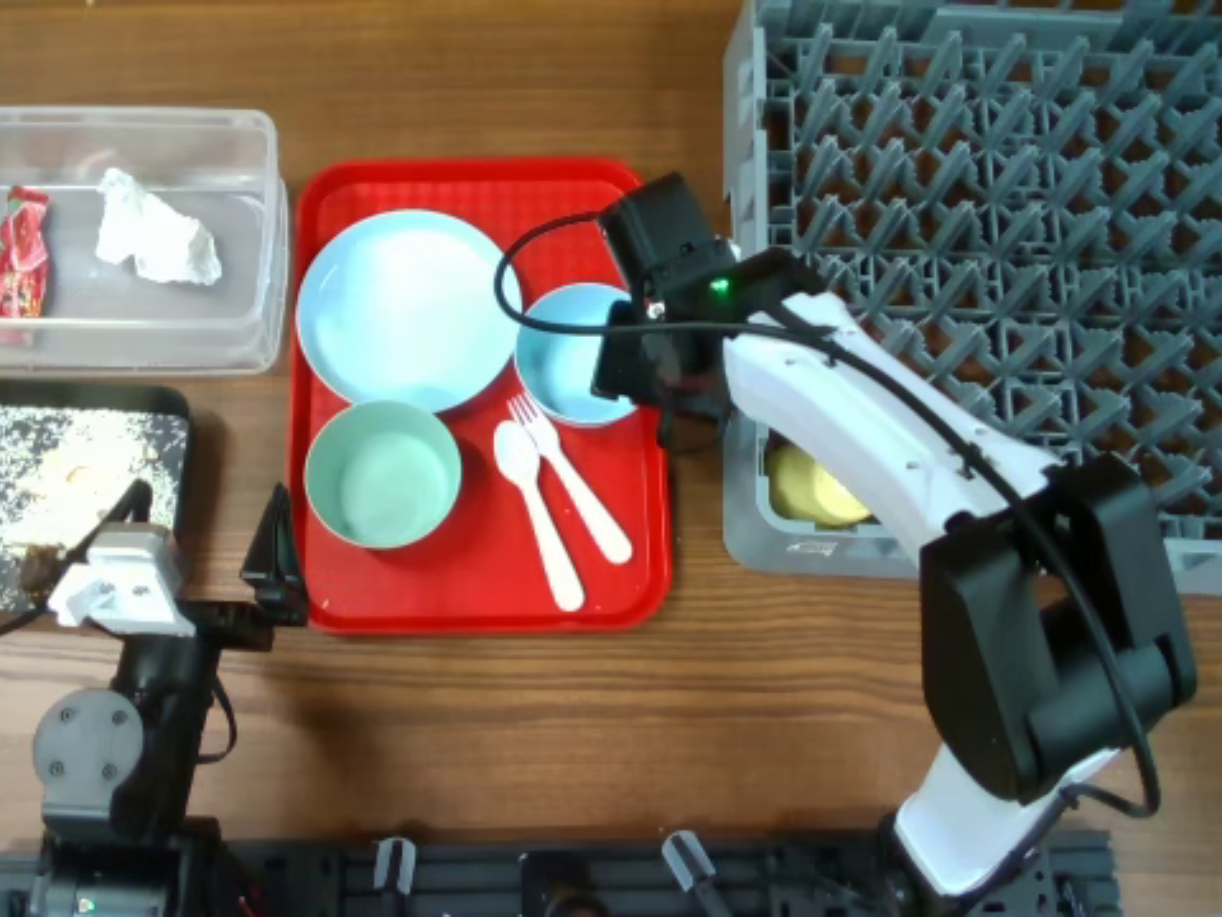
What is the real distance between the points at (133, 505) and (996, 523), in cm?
52.0
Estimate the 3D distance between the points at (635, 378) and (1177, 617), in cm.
39.4
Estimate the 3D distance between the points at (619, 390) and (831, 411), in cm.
26.7
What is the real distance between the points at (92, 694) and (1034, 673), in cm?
44.7
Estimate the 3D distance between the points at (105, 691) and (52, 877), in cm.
12.5
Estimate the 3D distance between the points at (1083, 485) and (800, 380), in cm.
14.0
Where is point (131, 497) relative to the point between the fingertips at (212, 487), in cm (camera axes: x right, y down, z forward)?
-5.0, 0.6, -0.7
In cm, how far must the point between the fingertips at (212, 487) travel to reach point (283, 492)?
5.1
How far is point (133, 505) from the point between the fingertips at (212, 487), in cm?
5.1
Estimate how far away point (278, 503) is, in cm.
72.5
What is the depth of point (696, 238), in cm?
68.1
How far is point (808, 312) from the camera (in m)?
0.592
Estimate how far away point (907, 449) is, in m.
0.508
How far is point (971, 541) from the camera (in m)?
0.458
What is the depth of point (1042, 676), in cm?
46.2
